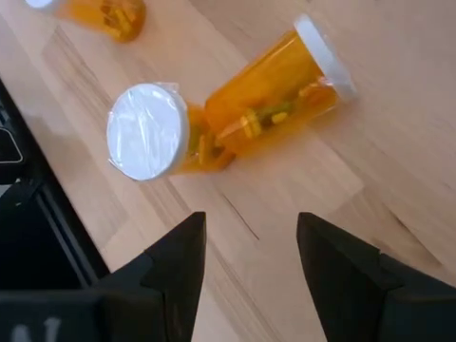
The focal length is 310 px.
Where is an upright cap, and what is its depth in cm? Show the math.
Position in the image: (148, 132)
Endpoints: (147, 84), (147, 180)
Span in pixels = 180 - 84 = 96 px
Physical span ~ 4.3 cm
Depth = focal length * physical span / span in pixels = 310 * 4.3 / 96 = 13.9 cm
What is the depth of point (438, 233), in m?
0.145
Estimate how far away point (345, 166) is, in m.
0.164
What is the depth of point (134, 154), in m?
0.141
